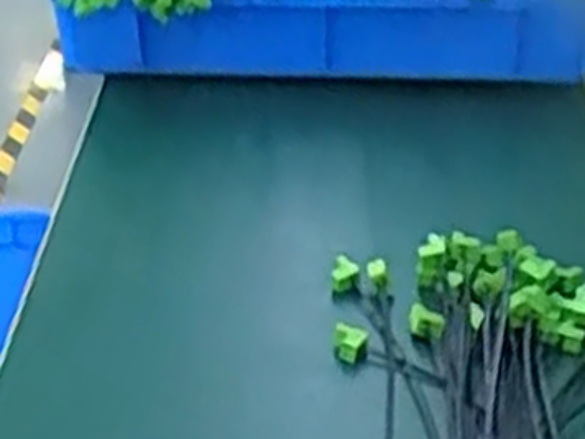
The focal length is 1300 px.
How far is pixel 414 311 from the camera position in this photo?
2.414 ft

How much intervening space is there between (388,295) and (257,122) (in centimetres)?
33.4

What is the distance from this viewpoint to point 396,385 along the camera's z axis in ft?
2.268

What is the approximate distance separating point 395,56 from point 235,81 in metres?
0.133

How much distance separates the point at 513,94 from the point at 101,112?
34.0 cm

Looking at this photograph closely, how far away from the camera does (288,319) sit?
0.780 metres

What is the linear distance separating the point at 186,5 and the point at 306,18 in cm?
10.0

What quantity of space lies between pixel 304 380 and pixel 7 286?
0.900m

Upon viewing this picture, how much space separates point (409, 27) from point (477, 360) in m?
0.421

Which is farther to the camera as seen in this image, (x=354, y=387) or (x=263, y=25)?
(x=263, y=25)

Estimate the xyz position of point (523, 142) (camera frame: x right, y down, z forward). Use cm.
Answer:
(18.3, -6.1, 102.4)

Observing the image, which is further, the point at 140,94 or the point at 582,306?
the point at 140,94

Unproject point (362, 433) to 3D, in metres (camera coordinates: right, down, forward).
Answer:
(0.035, 0.108, 0.662)

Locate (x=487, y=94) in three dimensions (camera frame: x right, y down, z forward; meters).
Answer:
(0.159, -0.102, 1.049)

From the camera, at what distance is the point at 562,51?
3.278 feet

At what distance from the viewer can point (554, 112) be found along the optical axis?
1021 millimetres

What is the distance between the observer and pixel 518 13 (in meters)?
0.993

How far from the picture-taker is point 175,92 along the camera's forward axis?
107.3cm

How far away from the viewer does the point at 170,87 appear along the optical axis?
3.531ft

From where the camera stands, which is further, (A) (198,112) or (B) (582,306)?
(A) (198,112)

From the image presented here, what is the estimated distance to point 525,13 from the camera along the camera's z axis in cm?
99.3
